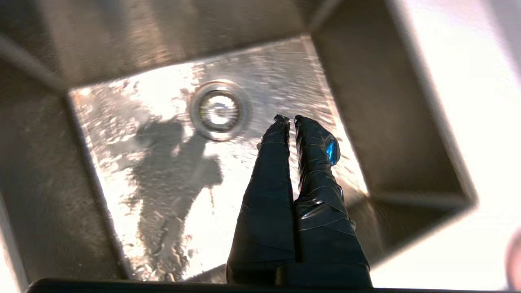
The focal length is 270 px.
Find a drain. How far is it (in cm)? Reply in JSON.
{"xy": [220, 108], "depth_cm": 50.3}
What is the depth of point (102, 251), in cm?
38.9
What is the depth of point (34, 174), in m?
0.299
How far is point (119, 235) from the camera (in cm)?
43.3
